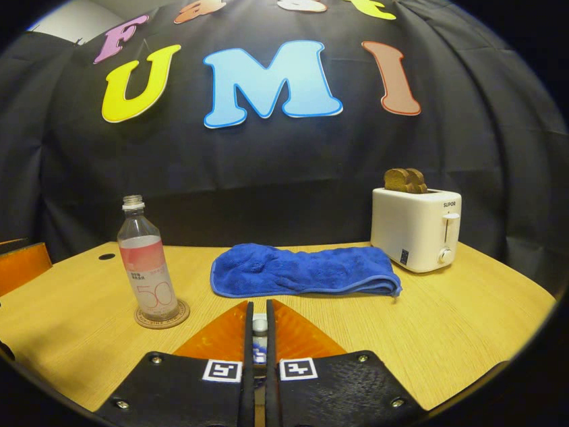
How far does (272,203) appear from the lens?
59.3 centimetres

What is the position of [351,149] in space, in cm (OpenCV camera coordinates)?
(19.2, -20.0, 56.3)

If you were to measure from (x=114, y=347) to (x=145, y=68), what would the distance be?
88.0 cm

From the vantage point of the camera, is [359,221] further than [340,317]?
Yes

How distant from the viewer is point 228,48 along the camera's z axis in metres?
0.506

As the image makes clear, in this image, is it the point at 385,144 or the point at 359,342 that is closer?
the point at 359,342

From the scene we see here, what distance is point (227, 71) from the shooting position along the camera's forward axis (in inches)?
20.41

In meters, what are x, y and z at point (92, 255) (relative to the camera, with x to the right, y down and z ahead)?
(-0.624, 0.164, 0.492)

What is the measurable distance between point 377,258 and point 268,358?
394mm

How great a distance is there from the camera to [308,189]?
23.01 inches

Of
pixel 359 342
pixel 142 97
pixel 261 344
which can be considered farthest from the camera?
pixel 142 97

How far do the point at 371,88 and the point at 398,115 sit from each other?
0.126 metres

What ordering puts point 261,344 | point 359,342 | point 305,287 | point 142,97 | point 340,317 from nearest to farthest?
point 261,344 < point 359,342 < point 340,317 < point 305,287 < point 142,97

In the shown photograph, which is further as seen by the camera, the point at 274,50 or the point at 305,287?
the point at 274,50

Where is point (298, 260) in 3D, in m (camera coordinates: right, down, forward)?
(0.032, 0.112, 0.443)

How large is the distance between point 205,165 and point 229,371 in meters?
0.591

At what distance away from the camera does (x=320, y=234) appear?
0.611m

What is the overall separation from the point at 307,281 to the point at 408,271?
219 mm

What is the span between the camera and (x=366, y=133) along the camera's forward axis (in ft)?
1.819

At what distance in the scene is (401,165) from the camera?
574 mm

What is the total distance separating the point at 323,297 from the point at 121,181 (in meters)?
0.694

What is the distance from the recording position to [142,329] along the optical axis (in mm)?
215

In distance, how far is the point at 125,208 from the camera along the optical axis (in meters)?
0.221
